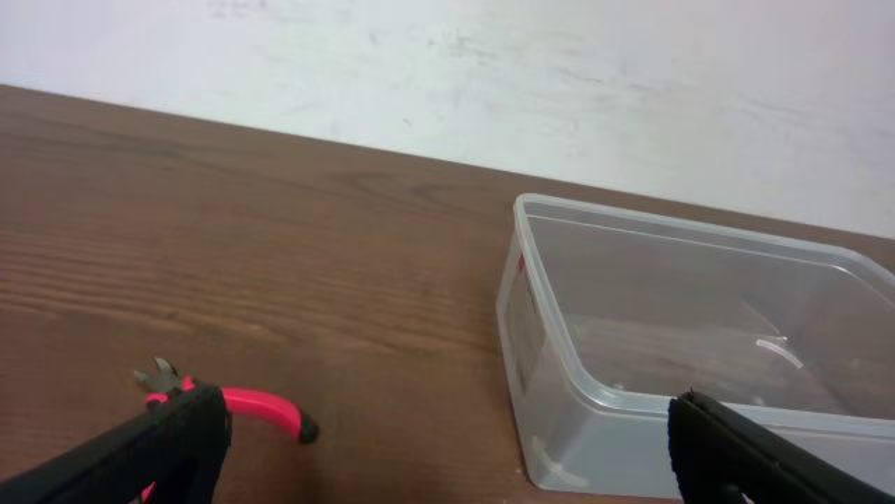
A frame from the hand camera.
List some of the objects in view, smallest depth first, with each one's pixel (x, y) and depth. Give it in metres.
- red wire cutter: [167, 382]; 0.258 m
- clear plastic bin: [606, 315]; 0.390 m

